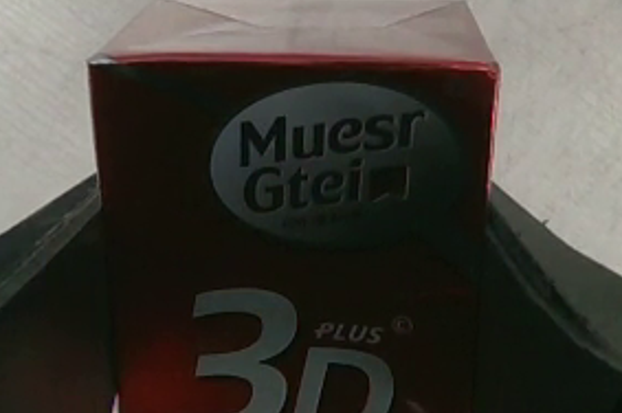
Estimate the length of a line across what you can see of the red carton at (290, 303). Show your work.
True size ≈ 4.9 cm
Opposite edges: (115, 303), (475, 303)
Apparent size = 475 − 115 = 360 px
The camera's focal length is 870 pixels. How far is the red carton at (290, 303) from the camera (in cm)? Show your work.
Distance from the camera = focal length × true size ÷ apparent size = 870 × 4.9 ÷ 360 = 11.8 cm
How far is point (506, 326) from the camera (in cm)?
10.3
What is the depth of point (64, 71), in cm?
30.2
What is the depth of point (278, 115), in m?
0.11
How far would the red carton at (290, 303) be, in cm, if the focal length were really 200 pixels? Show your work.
Distance from the camera = focal length × true size ÷ apparent size = 200 × 4.9 ÷ 360 = 2.7 cm
